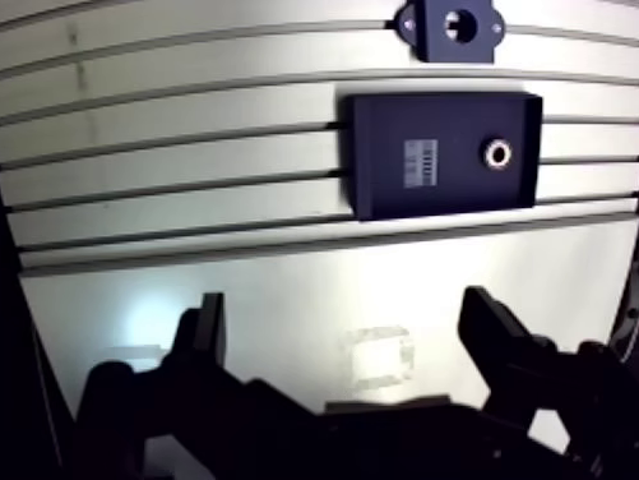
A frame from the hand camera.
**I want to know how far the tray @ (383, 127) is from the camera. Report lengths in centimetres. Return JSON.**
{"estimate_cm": 48.2}

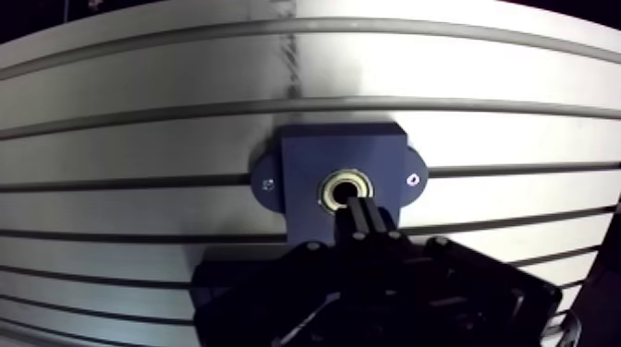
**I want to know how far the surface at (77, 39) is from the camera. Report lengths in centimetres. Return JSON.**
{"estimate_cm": 19.4}

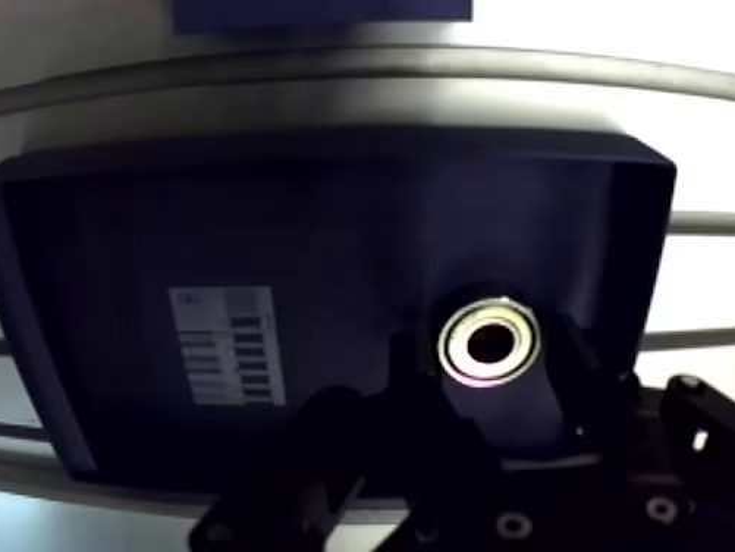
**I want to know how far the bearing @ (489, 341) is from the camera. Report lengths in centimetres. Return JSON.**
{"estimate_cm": 18.1}

